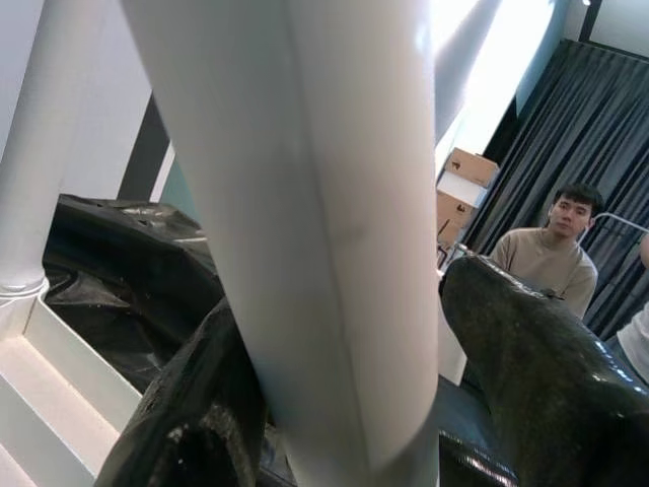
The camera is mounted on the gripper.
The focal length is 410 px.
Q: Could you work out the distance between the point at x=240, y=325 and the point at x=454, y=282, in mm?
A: 51 millimeters
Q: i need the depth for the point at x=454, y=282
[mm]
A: Maybe 93 millimeters.
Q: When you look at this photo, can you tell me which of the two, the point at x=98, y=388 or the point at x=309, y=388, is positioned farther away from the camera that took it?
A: Looks like the point at x=98, y=388.
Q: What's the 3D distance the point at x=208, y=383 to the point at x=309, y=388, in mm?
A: Straight line: 15 millimeters.
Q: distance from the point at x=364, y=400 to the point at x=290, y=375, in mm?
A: That's roughly 12 millimeters.
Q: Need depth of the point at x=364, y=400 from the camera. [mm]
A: The point at x=364, y=400 sits about 65 millimeters away.
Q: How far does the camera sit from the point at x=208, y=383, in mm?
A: About 60 millimeters.
